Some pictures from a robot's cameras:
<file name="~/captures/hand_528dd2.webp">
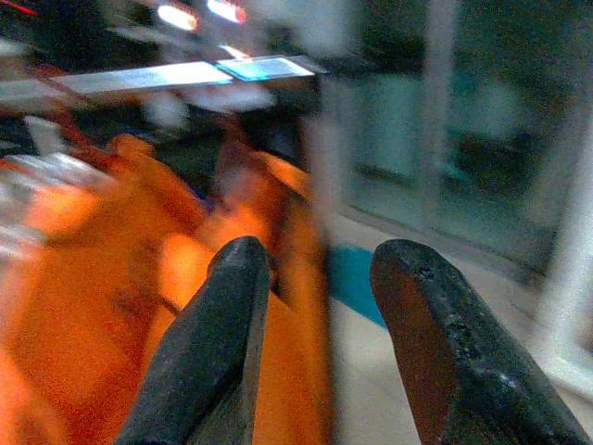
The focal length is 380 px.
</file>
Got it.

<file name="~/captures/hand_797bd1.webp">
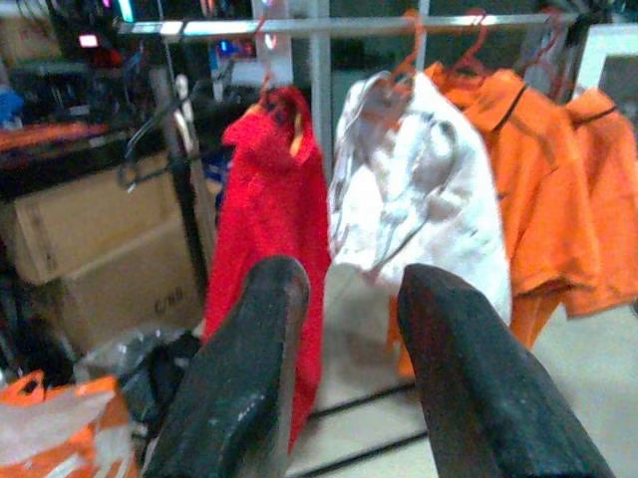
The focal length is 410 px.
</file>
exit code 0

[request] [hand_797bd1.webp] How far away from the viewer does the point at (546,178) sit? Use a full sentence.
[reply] The distance from the camera to the point at (546,178) is 58.0 centimetres.
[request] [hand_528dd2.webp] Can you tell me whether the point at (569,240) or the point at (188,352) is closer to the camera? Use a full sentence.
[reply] Depth-wise, of the point at (569,240) and the point at (188,352), the nearer is the point at (188,352).
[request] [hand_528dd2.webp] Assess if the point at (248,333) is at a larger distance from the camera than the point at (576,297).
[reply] no
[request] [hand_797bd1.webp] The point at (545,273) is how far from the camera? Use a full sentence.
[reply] The distance between the lens and the point at (545,273) is 60.1 centimetres.
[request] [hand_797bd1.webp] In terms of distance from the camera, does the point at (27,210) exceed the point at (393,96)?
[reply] yes
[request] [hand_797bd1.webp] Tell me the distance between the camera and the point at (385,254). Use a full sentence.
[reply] The point at (385,254) lies at roughly 65.6 centimetres from the camera.
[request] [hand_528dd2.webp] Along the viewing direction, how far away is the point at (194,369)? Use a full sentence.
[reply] The range from the camera to the point at (194,369) is 5.7 centimetres.
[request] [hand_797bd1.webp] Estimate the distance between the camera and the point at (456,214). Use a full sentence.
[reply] Looking through the camera, the point at (456,214) is about 58.1 centimetres away.
